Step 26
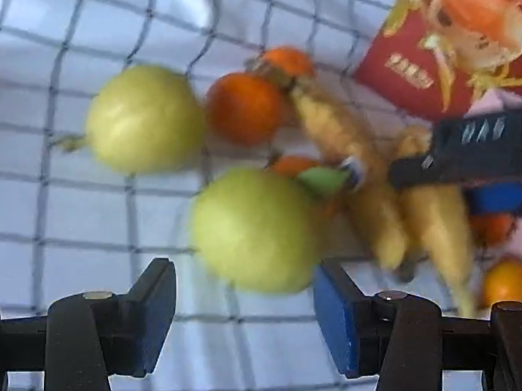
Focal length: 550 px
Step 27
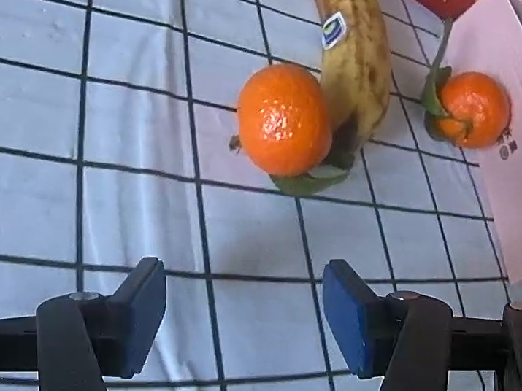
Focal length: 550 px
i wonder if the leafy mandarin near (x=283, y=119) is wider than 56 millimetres no
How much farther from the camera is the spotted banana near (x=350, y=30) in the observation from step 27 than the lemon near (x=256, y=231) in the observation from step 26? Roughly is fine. 38 millimetres
